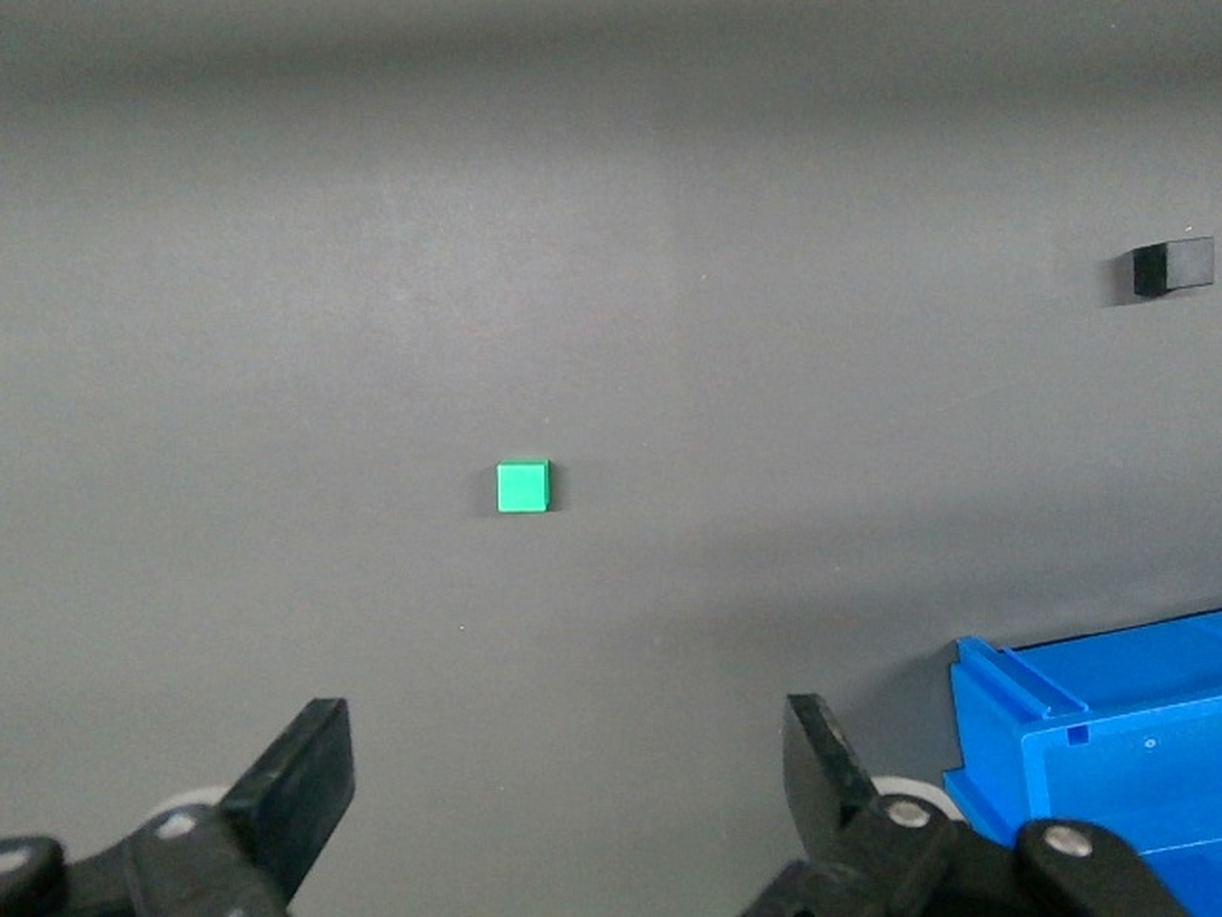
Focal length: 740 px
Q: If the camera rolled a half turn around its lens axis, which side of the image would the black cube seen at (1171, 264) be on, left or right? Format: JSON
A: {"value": "left"}
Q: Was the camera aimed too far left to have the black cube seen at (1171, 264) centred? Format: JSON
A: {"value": "yes"}
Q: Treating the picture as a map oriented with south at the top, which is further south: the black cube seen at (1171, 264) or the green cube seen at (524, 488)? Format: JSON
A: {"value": "the black cube"}
